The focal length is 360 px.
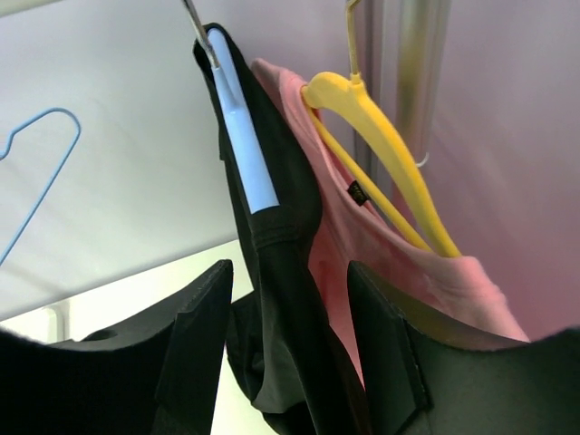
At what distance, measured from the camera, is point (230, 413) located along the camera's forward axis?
1.685 feet

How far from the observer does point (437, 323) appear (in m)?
0.080

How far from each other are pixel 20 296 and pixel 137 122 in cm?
44.4

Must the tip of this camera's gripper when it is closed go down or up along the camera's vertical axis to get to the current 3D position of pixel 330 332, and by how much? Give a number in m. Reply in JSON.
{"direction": "down", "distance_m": 0.020}

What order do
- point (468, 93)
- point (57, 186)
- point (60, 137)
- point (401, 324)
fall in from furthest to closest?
point (57, 186) → point (60, 137) → point (468, 93) → point (401, 324)

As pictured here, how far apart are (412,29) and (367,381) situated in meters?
0.136

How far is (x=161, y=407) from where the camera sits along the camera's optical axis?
69 mm

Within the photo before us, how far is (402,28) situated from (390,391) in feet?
0.455

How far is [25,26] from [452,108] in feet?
1.200

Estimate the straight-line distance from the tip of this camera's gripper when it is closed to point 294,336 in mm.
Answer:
34

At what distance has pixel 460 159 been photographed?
11.93 inches

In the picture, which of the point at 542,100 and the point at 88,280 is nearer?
the point at 542,100

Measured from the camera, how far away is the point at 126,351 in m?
0.055

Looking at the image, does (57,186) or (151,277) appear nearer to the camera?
(57,186)

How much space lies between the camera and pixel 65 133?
15.49 inches

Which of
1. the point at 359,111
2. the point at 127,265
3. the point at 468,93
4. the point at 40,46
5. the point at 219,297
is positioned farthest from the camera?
the point at 127,265

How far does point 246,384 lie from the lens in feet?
1.573

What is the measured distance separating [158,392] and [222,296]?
5.6cm

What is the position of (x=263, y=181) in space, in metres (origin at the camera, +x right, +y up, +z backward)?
(-0.012, 0.016, -0.139)

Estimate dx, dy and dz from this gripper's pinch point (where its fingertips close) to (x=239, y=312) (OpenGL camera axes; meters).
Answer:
(-0.086, -0.128, -0.427)

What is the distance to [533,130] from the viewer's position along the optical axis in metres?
0.214

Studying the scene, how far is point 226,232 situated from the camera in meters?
0.643

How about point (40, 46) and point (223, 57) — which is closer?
point (223, 57)

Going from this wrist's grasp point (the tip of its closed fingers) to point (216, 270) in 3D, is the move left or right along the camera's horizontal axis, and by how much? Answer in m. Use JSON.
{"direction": "left", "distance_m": 0.026}

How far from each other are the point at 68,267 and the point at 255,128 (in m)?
0.576

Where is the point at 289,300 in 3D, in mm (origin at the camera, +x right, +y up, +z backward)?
(-1, -27, -123)

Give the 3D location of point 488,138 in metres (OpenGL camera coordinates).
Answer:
(0.142, 0.061, -0.257)
